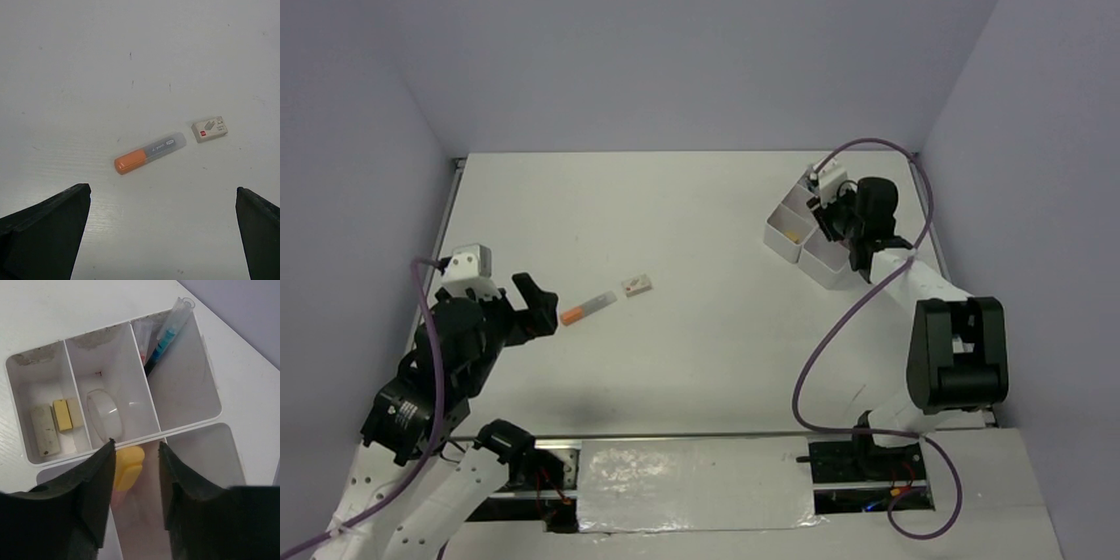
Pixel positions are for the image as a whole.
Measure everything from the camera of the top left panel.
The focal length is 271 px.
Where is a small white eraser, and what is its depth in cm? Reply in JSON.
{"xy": [210, 129], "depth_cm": 44.0}
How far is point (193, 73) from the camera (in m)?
0.485
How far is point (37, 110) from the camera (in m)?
0.391
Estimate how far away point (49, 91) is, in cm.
40.4
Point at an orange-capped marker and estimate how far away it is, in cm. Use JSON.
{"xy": [148, 152], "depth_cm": 40.4}
